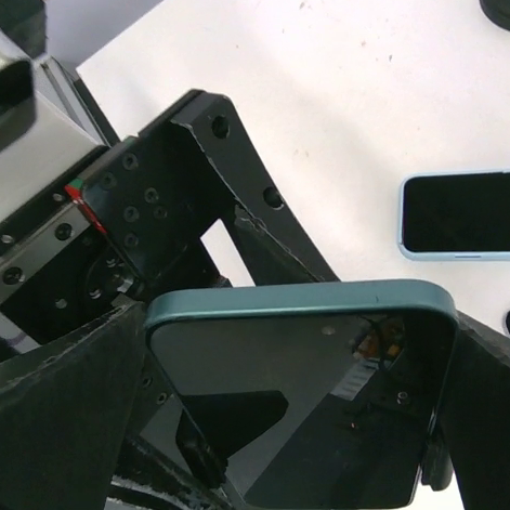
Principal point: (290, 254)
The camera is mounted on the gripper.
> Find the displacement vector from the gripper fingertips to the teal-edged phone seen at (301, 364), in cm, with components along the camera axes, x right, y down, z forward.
[0.4, 1.3, -2.0]
